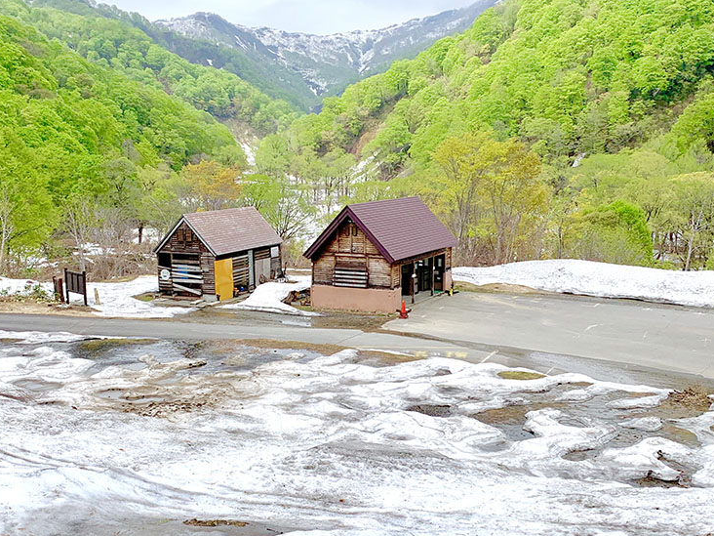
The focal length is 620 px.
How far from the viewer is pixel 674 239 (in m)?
46.2

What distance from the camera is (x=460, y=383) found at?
54.3ft

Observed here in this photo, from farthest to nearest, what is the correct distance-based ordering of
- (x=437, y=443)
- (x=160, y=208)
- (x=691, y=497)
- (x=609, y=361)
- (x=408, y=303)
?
(x=160, y=208)
(x=408, y=303)
(x=609, y=361)
(x=437, y=443)
(x=691, y=497)

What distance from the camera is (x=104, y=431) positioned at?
34.4 ft

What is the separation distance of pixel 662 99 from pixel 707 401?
76.8m

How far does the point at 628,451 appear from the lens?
11.9 metres

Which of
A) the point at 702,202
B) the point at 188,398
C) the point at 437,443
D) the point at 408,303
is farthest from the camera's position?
the point at 702,202

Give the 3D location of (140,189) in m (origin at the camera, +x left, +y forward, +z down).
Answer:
(21.04, 60.26, -7.49)

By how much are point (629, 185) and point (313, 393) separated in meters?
37.0

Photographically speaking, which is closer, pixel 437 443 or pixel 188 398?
pixel 437 443

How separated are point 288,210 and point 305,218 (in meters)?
2.40

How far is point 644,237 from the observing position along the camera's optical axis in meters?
40.1

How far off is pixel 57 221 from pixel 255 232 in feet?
71.4

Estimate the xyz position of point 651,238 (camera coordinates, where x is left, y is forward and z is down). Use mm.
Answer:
(-18976, 41490, -1796)

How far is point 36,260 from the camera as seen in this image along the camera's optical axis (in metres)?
48.7

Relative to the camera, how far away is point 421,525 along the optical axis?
7.37 m

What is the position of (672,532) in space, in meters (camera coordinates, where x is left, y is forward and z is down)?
(-3.97, 7.86, 3.35)

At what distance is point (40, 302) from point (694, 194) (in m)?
38.1

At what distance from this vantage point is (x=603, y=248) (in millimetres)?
39906

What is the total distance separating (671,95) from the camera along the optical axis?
81.6 m

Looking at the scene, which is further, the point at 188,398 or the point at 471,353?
the point at 471,353

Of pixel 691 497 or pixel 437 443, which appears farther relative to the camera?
pixel 437 443

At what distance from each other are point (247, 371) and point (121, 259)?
1208 inches
